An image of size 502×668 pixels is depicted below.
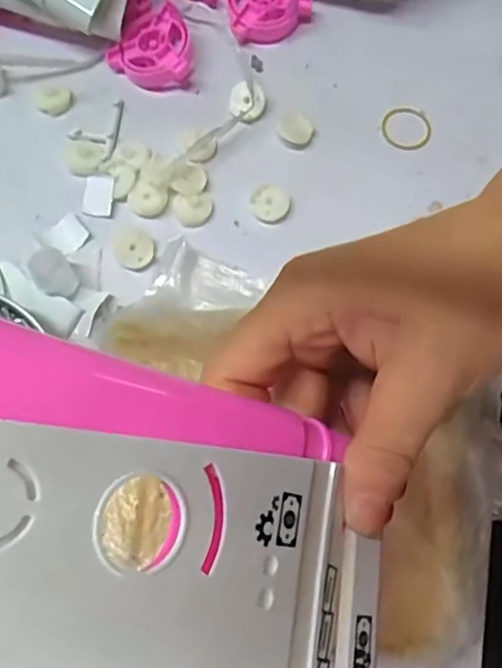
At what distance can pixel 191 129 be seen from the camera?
0.368 m

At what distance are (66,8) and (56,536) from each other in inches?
13.15

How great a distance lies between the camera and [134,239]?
1.114ft

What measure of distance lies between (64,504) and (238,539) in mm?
49

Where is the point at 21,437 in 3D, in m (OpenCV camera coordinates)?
(-0.048, 0.021, 0.121)

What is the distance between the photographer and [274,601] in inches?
6.18

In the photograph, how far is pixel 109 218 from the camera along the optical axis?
34.7 centimetres

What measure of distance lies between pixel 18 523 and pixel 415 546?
193 millimetres

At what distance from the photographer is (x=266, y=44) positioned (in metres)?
0.379

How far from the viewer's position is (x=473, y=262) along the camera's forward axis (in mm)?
175

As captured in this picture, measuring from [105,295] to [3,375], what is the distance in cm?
21.0

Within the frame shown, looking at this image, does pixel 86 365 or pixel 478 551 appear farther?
pixel 478 551

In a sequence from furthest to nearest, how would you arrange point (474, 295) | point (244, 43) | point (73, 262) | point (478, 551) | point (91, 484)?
point (244, 43) → point (73, 262) → point (478, 551) → point (474, 295) → point (91, 484)

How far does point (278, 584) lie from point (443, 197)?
0.872 feet

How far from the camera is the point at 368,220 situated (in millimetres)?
349

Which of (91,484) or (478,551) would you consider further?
(478,551)

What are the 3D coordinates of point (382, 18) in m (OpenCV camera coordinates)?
(0.089, -0.213, 0.384)

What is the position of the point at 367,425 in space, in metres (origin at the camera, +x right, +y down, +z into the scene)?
(0.037, 0.029, 0.183)

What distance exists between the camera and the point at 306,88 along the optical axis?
1.223 ft

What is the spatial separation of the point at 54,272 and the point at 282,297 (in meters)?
0.192

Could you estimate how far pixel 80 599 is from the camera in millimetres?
123

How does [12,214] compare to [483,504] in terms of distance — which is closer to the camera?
[483,504]

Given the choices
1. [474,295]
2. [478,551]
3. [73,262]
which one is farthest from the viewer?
[73,262]
